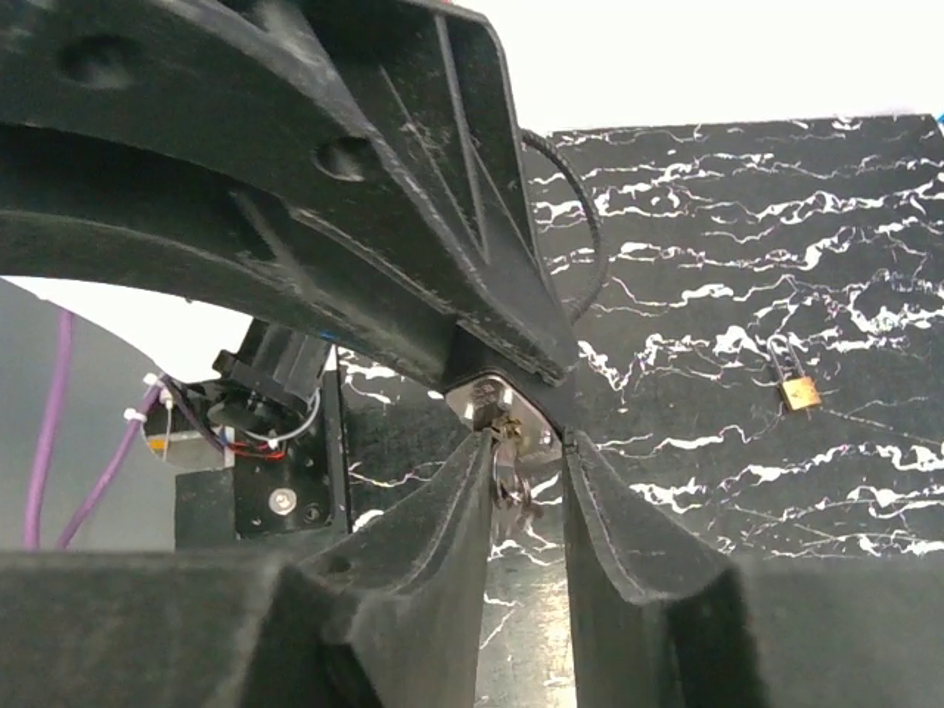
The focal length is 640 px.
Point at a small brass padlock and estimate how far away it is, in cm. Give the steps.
Pixel: (800, 391)
Endpoints: (774, 335), (806, 408)
Size in the image = √((806 − 774)² + (408 − 335)²) = 80 px
True size ≈ 7.5 cm
Depth = focal length × true size ÷ size in the image = 640 × 7.5 ÷ 80 = 60.0 cm
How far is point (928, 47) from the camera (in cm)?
68.5
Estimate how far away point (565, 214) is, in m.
0.626
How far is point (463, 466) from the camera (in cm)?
12.6
